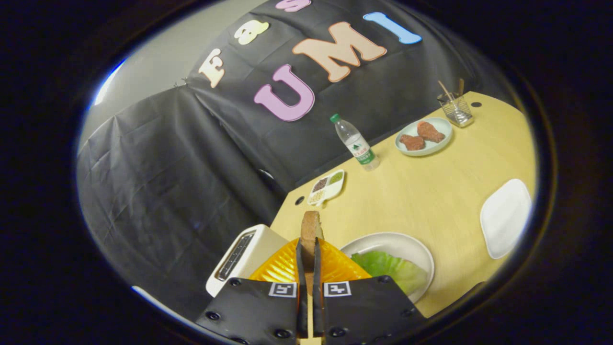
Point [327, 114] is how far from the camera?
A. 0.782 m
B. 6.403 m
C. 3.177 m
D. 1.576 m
A
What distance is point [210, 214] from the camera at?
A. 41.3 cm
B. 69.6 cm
B
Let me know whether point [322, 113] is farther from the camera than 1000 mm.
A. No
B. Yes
A
